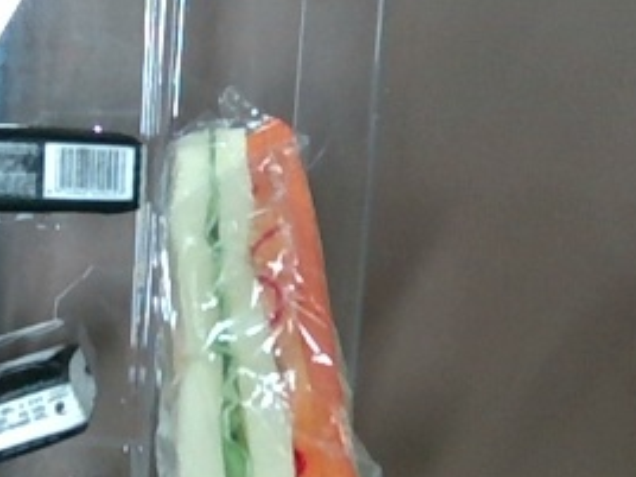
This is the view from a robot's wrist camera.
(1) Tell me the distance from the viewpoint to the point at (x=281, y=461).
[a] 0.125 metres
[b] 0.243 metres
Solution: b
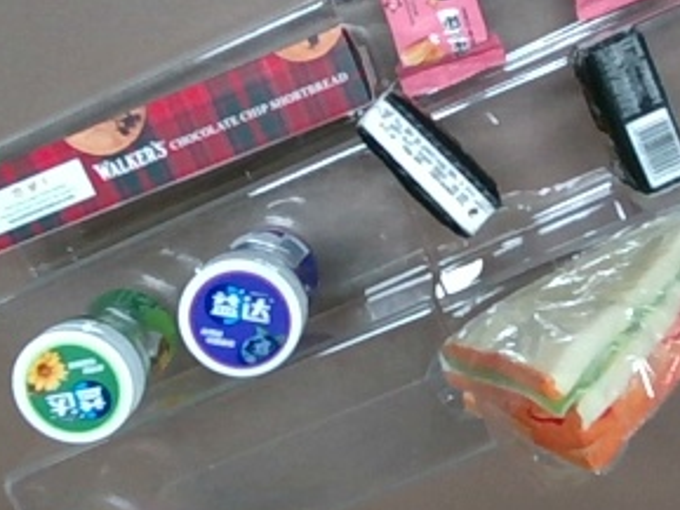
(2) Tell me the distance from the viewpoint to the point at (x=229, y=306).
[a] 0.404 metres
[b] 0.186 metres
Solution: a
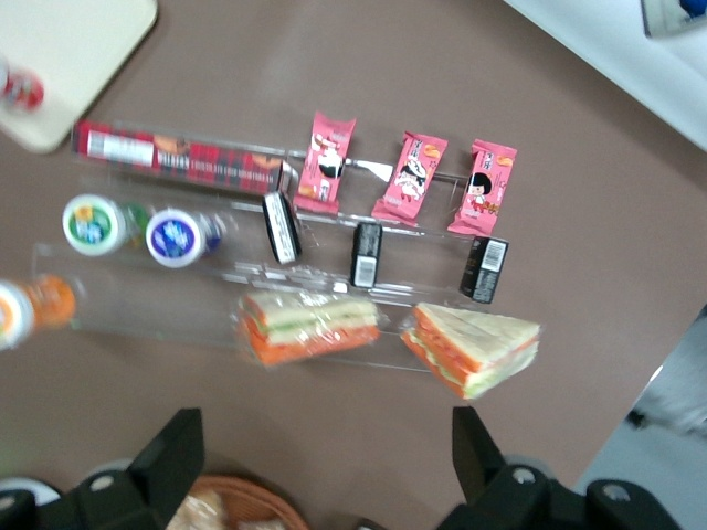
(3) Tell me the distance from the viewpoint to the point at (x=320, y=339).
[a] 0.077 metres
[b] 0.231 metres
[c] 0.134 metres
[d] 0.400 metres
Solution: d
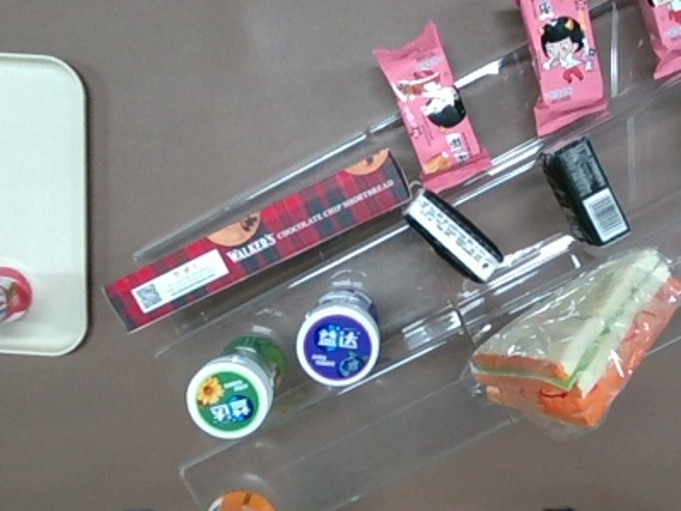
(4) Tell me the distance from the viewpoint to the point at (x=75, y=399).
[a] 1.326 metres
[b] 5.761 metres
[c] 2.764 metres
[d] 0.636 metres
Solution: d
